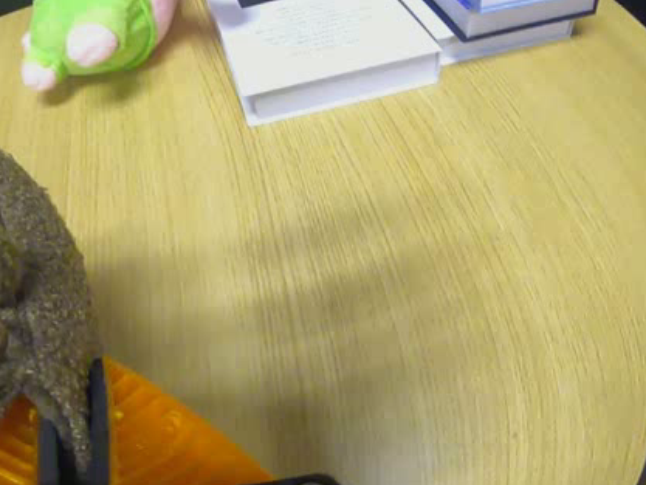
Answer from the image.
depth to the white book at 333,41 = 370 mm.
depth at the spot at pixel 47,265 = 123 mm.
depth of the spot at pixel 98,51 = 320 mm.
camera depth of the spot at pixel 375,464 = 250 mm.
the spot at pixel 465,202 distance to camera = 334 mm.
